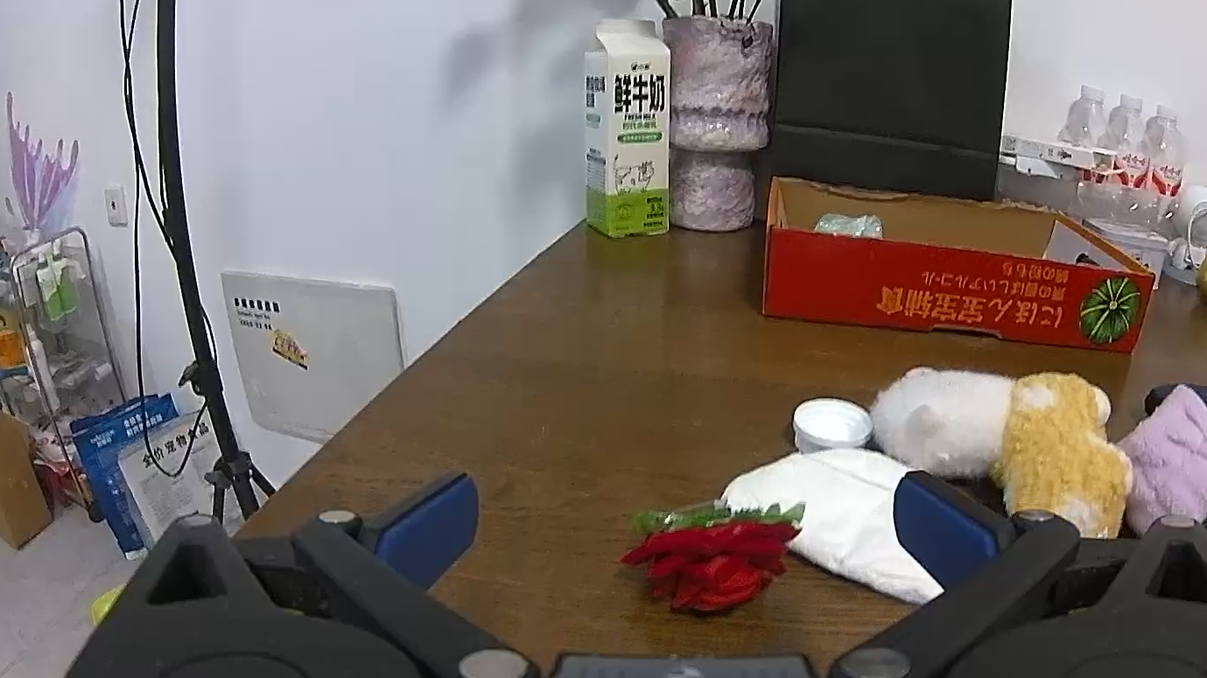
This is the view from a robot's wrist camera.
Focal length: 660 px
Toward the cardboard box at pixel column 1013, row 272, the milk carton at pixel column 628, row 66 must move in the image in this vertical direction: down.
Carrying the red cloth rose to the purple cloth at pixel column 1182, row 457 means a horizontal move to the right in the frame.
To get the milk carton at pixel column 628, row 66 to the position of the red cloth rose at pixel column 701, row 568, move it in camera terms 6 cm right, 34 cm down and 43 cm back.
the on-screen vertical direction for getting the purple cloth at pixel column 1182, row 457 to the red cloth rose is down
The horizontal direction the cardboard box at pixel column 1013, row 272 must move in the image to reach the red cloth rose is left.
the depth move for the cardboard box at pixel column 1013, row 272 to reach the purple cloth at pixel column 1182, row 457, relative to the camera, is closer
